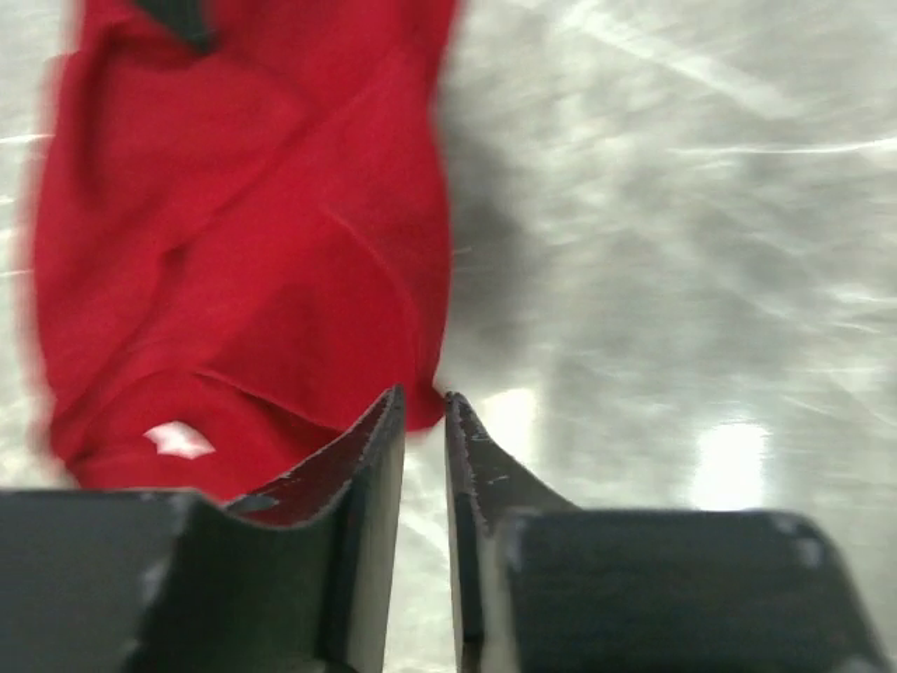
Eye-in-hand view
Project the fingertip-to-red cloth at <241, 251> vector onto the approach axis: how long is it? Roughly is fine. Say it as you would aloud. seventeen centimetres
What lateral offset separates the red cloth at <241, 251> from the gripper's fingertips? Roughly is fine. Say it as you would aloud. left: twelve centimetres
